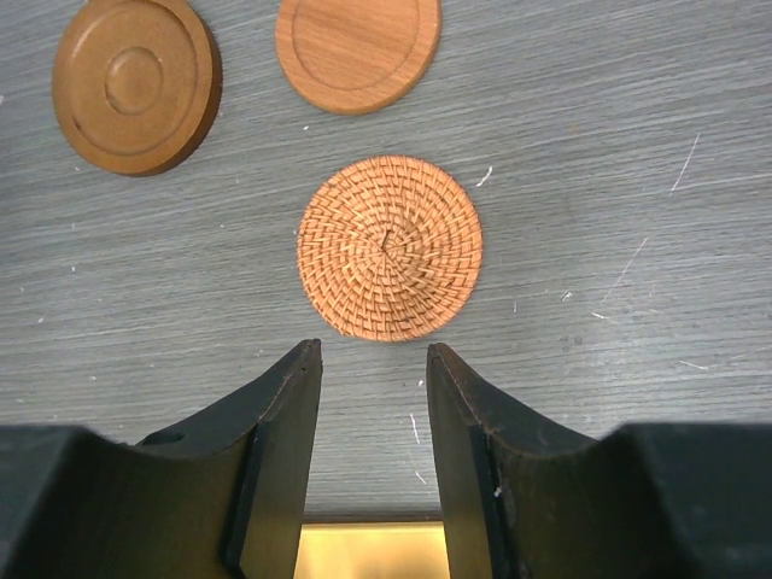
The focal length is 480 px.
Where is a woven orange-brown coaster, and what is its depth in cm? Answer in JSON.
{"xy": [390, 235], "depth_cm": 24.7}
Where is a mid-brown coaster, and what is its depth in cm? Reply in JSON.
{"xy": [138, 69], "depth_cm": 27.7}
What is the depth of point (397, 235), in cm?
24.6
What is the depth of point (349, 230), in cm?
25.2
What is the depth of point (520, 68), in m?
0.237
